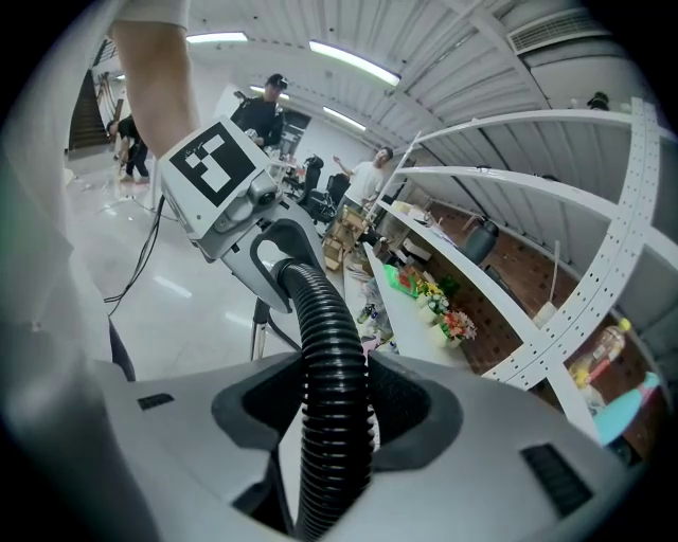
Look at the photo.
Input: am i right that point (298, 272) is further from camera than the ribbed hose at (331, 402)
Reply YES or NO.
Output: YES.
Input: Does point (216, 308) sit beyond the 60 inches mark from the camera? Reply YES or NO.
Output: NO.
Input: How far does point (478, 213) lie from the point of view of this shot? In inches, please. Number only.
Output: 41.1
